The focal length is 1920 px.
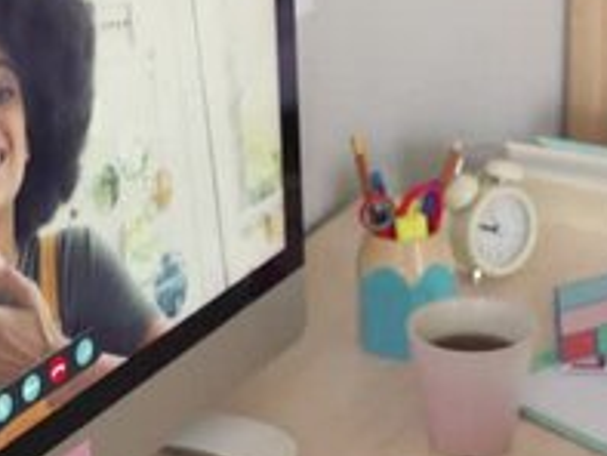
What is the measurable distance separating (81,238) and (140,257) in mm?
67

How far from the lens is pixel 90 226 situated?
1.13 metres

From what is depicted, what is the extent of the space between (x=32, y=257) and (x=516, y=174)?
0.67m

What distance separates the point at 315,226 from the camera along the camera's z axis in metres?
1.66

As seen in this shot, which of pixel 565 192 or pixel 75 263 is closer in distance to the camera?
pixel 75 263

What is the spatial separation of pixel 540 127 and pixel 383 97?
327 mm

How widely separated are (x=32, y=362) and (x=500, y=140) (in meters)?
0.91

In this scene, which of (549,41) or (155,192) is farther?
(549,41)

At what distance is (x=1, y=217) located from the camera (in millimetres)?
1049

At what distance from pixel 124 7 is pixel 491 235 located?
55cm

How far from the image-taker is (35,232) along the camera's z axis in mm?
1080

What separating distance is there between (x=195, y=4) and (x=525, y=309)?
1.19 feet

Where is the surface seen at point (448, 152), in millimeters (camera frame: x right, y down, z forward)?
(133, -69, 1780)

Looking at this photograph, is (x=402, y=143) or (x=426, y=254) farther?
(x=402, y=143)

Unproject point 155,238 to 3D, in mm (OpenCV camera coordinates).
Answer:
(-92, 7, 1190)

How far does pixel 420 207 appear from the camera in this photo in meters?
1.48

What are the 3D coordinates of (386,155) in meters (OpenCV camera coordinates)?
(0.08, -0.07, 1.76)

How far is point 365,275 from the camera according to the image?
57.6 inches

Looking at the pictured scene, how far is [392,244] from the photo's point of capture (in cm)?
145

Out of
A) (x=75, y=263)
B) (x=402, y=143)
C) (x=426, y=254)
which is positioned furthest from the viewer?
(x=402, y=143)

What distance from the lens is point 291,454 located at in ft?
4.37

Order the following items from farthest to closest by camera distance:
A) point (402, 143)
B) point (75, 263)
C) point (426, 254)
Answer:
point (402, 143), point (426, 254), point (75, 263)

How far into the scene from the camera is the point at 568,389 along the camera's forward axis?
1411mm
